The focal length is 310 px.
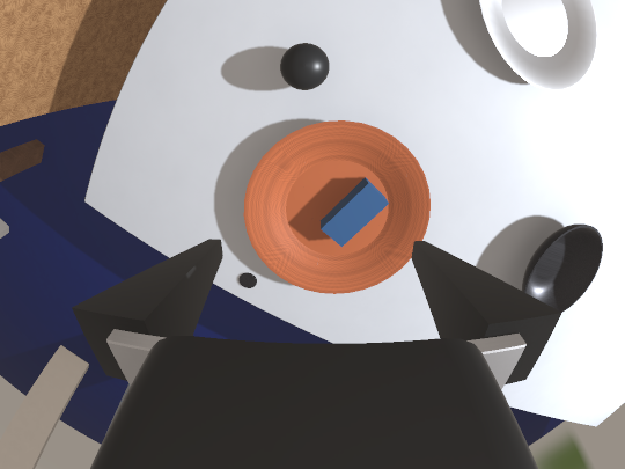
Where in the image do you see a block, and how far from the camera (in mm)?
(353, 212), 300 mm

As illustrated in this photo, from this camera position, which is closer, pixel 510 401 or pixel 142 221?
pixel 142 221

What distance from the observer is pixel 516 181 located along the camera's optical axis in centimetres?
30.7

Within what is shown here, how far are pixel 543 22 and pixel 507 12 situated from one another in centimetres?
5.2

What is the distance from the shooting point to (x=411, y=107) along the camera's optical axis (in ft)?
0.901

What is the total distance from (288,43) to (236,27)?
0.053 metres

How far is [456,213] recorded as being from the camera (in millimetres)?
327

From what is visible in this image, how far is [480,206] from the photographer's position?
1.058 ft

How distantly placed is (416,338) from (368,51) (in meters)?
0.376

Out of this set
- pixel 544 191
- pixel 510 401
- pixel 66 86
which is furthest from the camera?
pixel 510 401

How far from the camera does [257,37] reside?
0.245m

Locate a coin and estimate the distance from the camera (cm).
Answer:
(248, 280), 36.5 cm

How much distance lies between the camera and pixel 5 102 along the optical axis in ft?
0.897

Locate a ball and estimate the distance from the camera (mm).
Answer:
[304,66], 222 mm

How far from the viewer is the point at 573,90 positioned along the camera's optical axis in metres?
0.251

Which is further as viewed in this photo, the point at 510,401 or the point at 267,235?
the point at 510,401

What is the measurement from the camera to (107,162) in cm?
29.8

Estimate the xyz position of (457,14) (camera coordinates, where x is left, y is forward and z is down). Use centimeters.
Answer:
(-14.3, 22.7, -21.6)

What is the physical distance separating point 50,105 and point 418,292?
69.3 centimetres

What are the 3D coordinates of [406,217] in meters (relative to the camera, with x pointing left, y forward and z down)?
(-0.099, 0.316, -0.018)

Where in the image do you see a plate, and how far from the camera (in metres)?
(317, 188), 0.310 metres

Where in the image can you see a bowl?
[564,265]
